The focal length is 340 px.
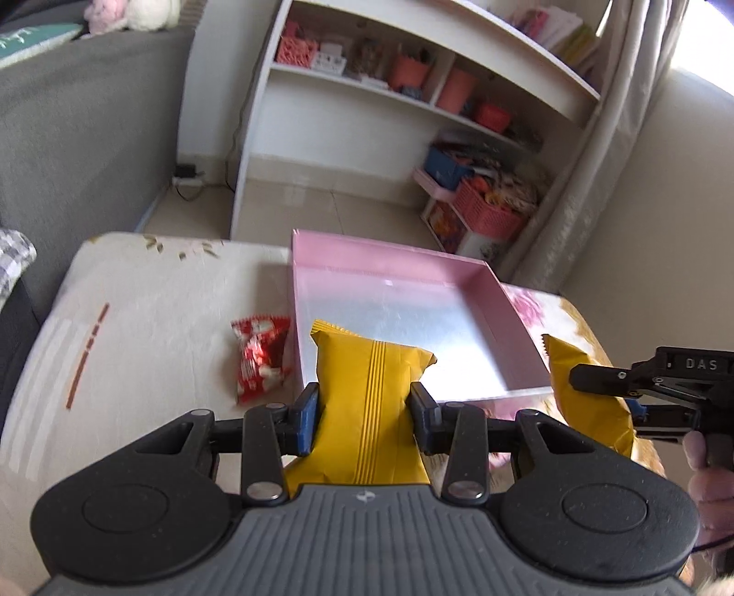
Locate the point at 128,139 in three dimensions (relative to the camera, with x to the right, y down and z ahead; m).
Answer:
(-0.454, -0.332, 0.478)

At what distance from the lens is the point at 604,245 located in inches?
34.38

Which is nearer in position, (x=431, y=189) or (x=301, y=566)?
(x=301, y=566)

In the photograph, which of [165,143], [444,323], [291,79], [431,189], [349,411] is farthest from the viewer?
[431,189]

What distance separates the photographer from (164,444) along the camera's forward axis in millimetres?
74

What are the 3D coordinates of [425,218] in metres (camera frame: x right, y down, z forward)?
(0.240, -0.363, 1.290)

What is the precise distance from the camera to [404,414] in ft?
0.407

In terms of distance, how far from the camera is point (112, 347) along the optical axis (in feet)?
0.735

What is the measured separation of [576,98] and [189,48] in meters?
1.069

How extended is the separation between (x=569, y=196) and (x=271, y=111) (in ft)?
3.104

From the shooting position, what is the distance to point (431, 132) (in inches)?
44.16

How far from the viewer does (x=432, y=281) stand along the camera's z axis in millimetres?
427

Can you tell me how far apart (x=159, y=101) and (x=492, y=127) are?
986 millimetres

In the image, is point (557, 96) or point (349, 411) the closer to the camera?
point (349, 411)

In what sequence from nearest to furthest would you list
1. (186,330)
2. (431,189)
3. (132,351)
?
(132,351)
(186,330)
(431,189)

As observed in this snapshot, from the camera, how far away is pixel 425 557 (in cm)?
4.3

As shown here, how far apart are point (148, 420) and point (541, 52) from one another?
908 mm

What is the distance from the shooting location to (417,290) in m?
0.407

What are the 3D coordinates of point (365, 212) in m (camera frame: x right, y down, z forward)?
(0.003, -0.360, 1.201)

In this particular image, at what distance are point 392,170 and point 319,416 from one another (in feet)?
4.112

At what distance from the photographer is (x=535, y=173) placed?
98.8 cm

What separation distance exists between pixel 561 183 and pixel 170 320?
963 mm

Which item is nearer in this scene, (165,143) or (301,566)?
(301,566)
